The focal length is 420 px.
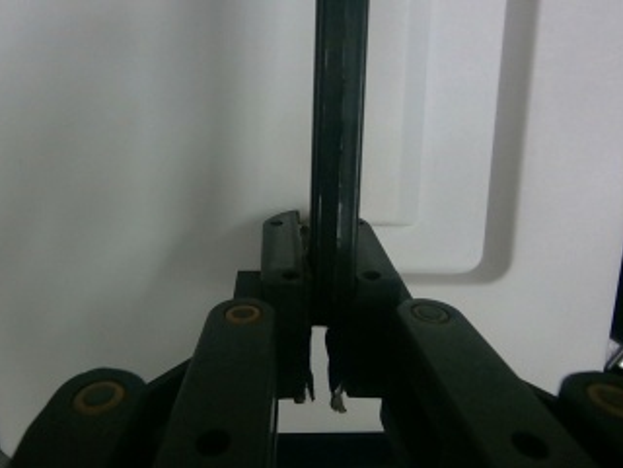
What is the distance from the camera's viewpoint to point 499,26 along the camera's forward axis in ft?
0.487

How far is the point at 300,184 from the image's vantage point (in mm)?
146

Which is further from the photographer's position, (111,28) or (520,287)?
(520,287)

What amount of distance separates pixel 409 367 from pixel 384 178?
0.097 m

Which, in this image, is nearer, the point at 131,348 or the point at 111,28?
the point at 111,28

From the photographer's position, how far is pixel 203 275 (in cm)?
14.9

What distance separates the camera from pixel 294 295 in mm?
80

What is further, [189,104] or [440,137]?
[440,137]

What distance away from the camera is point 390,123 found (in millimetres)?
151

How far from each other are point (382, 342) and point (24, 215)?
12.8 centimetres

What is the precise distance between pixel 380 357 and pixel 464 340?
0.018 metres

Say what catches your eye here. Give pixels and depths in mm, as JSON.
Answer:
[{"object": "handle", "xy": [337, 147], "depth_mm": 79}, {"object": "lid", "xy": [133, 195], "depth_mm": 138}]

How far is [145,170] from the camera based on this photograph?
0.446 feet

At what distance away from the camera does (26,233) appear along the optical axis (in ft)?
0.456

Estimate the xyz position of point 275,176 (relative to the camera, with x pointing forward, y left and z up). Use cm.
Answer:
(14.4, 1.3, 2.0)

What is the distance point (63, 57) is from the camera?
4.74 inches

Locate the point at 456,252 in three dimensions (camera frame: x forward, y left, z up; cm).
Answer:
(16.8, -5.5, -0.7)

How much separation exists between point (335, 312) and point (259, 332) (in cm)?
1.9
